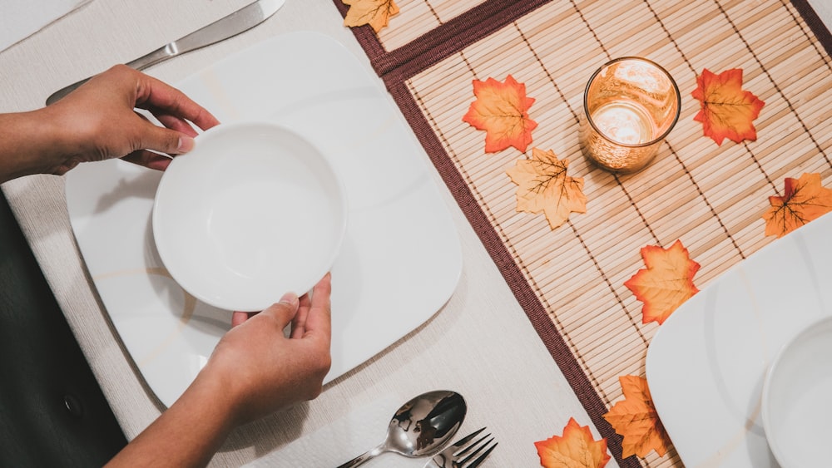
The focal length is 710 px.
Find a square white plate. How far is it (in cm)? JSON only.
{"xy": [372, 248], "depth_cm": 50.6}
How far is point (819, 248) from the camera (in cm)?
48.6
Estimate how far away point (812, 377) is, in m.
0.474
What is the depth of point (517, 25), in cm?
55.4
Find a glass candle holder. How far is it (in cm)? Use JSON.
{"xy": [627, 114], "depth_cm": 53.4}
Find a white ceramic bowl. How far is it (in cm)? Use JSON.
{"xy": [249, 215], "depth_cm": 49.9}
